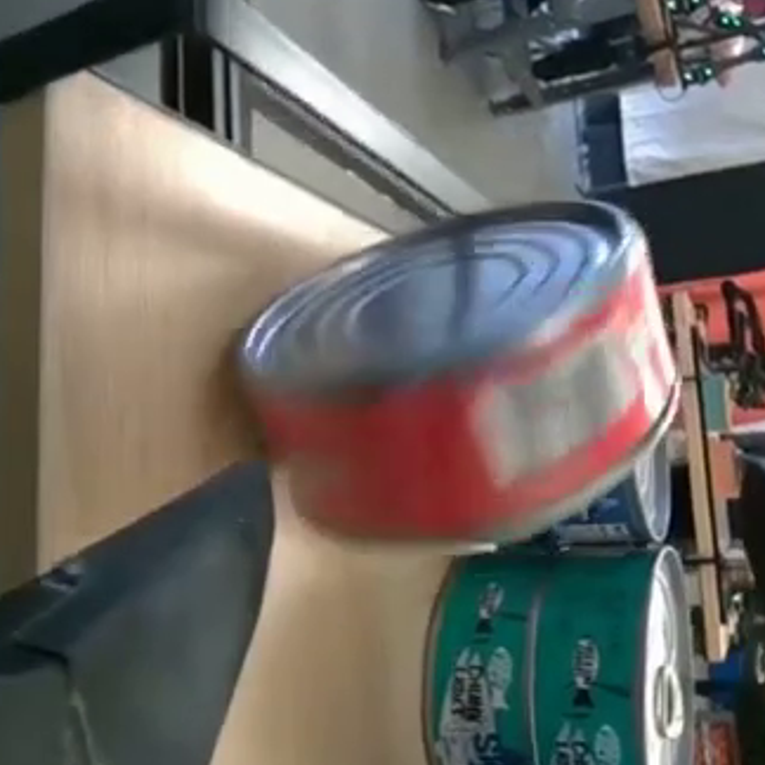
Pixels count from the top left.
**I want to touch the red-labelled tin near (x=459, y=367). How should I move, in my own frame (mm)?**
left: 10 millimetres, up: 12 millimetres, forward: 25 millimetres

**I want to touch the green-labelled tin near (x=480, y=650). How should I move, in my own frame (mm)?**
left: 2 millimetres, down: 103 millimetres, forward: 91 millimetres

